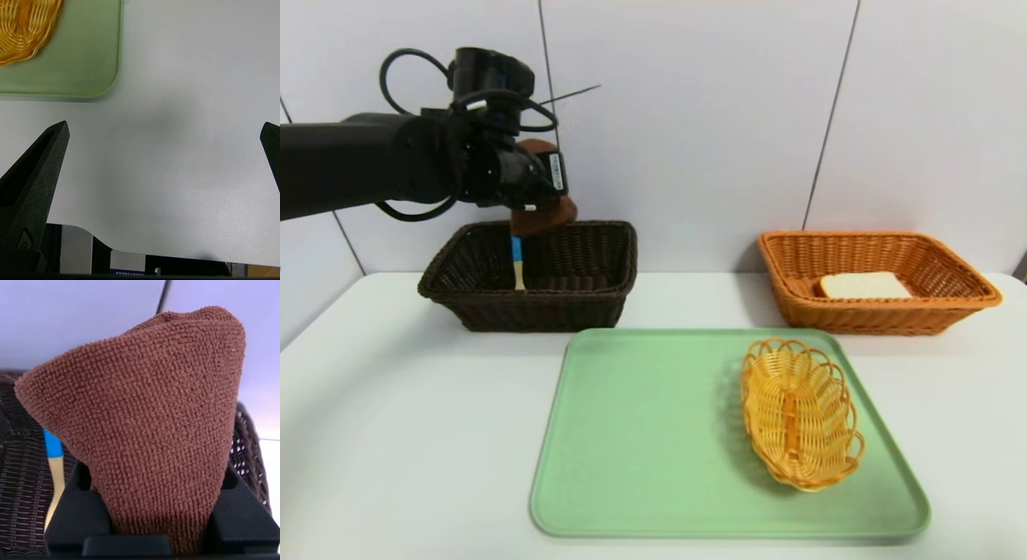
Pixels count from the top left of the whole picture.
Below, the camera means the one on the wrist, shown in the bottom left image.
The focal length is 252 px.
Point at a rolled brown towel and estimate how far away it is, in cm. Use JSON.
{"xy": [148, 416], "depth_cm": 6.7}
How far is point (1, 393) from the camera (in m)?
0.254
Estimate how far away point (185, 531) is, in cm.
7.4
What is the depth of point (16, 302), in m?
0.182
